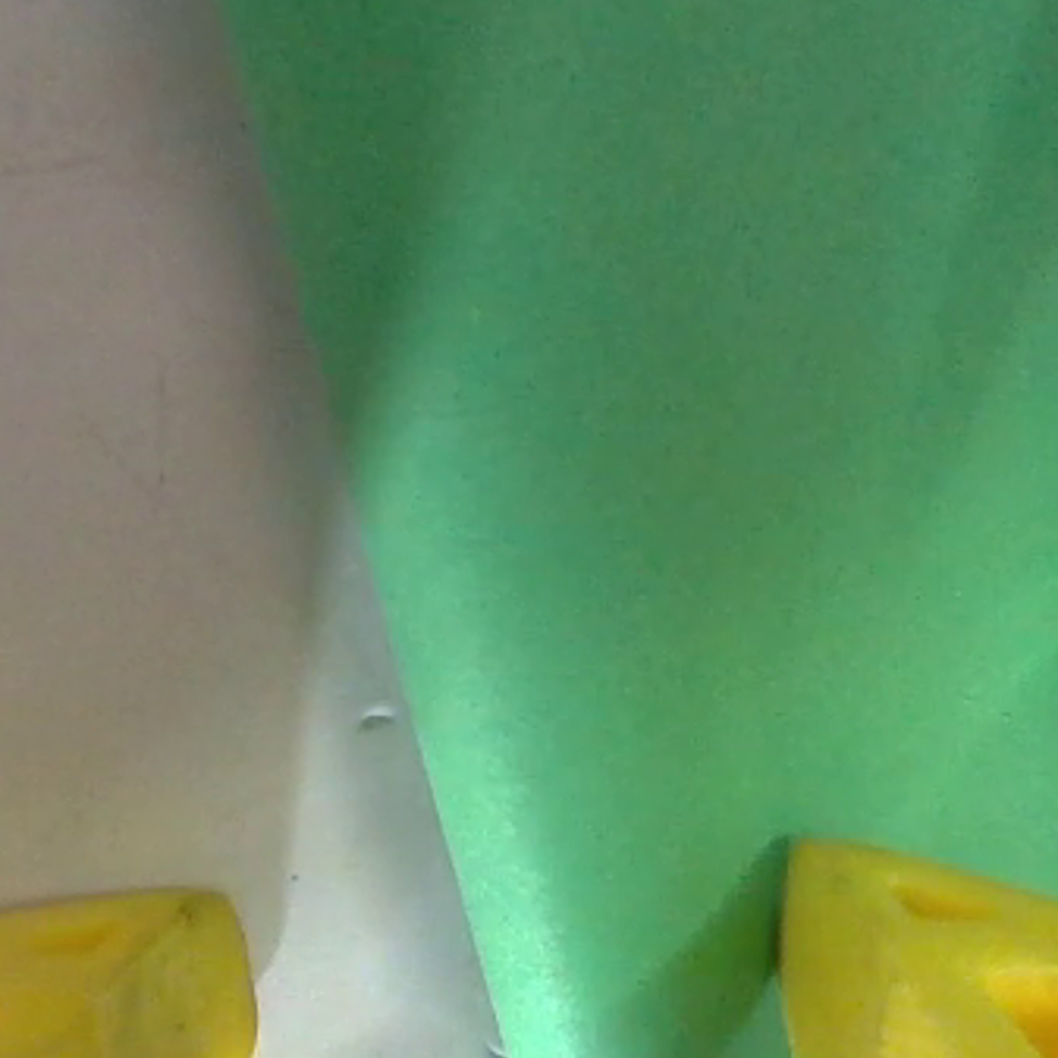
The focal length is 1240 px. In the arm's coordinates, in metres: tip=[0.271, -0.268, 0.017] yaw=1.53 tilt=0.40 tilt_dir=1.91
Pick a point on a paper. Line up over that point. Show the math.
Paper: at (808, 230)
Spot straight below the gripper: (472, 888)
Error right in the picture ≈ 0.026 m
Error up in the picture ≈ 0.049 m
Picture right, in the arm's axes = (cos(yaw), sin(yaw)) = (cos(1.53), sin(1.53)) = (0.041, 0.999)
Picture up, in the arm's axes = (-sin(yaw), cos(yaw)) = (-0.999, 0.041)
Move = error right × picture right + error up × picture up = 0.026 × (0.041, 0.999) + 0.049 × (-0.999, 0.041) = (-0.048, 0.028) m
Goal = tip + move = (0.271, -0.268) + (-0.048, 0.028) = (0.223, -0.240) m
Distance to move = √((-0.048)² + 0.028²) = 0.056 m
Lined up before the move (within 0.02 m)? 0.056 ≥ 0.02, so no
